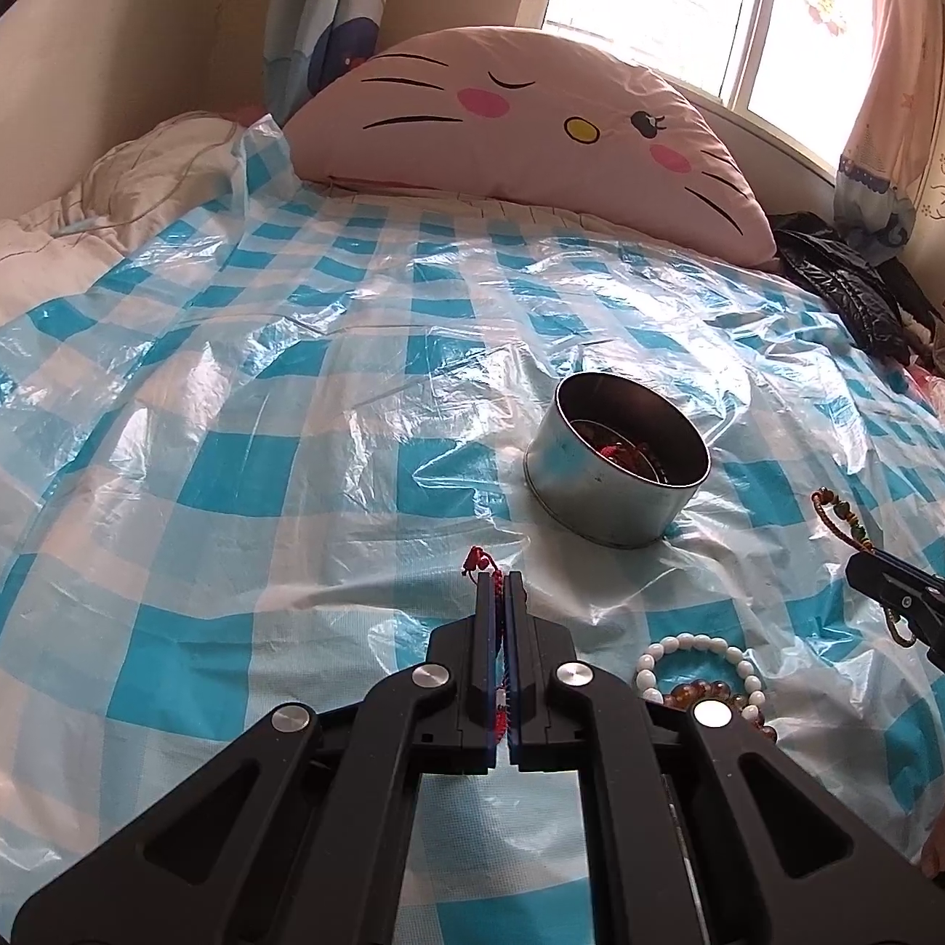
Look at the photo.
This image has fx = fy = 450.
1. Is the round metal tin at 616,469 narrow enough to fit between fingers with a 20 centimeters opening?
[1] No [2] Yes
2
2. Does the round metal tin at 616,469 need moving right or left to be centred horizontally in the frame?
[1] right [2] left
2
